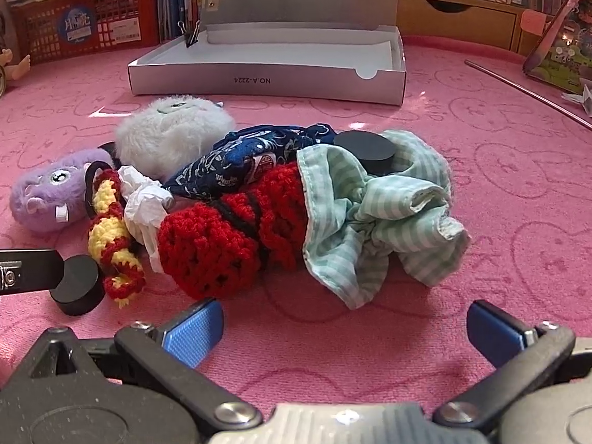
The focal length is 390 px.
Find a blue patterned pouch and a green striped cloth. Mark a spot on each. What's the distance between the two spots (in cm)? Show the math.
Blue patterned pouch: pixel (245, 165), depth ≈ 17.2 cm
Green striped cloth: pixel (384, 211), depth ≈ 15.4 cm
Gap in the image plane ≈ 6.5 cm
Depth gap = 17.2 − 15.4 = 1.8 cm
Straight-line distance = √(gap in the image plane² + depth gap²) = √(6.5² + 1.8²) = 6.7 cm
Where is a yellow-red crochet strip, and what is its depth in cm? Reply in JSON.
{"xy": [113, 234], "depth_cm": 17.1}
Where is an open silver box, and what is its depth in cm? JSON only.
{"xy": [270, 79], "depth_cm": 35.2}
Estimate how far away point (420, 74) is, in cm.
45.0
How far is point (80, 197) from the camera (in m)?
0.19
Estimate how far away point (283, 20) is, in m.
0.55
